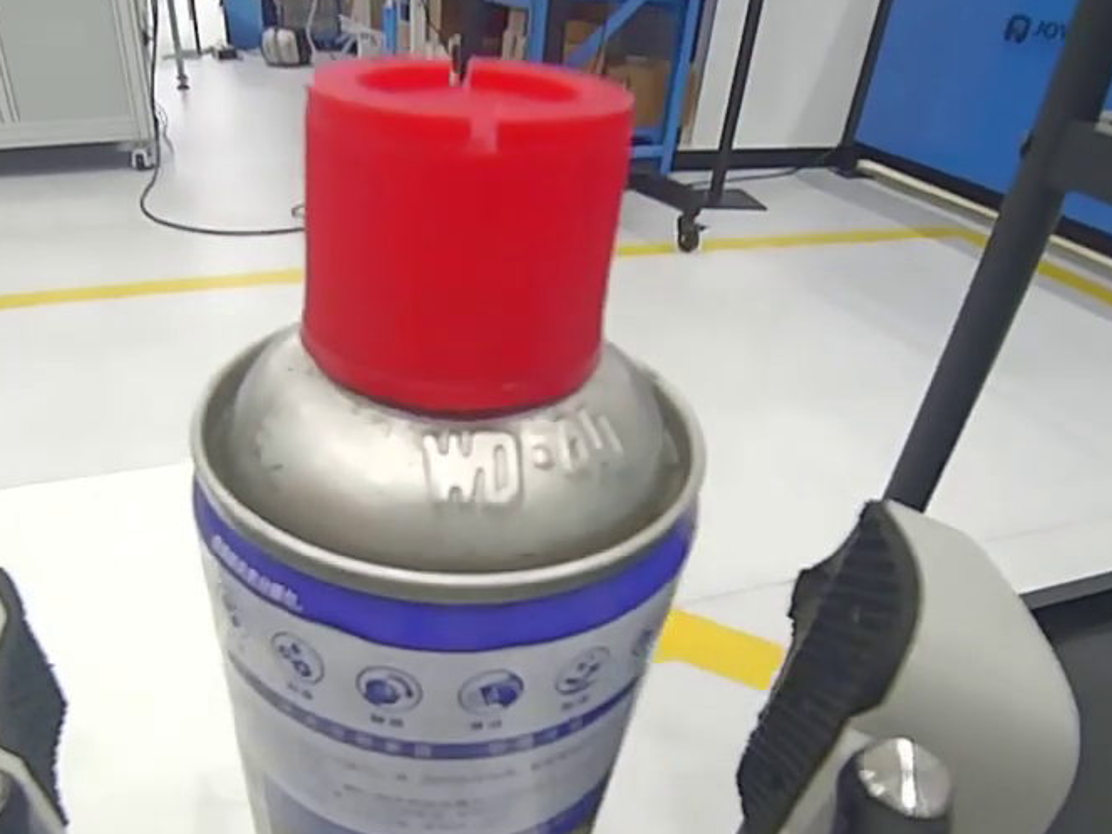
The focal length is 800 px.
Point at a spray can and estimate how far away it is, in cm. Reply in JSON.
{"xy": [442, 498], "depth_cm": 8.1}
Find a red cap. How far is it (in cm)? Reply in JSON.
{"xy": [456, 208], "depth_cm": 7.1}
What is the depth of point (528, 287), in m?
0.08
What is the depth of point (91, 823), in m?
0.22
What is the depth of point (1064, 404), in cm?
164.5
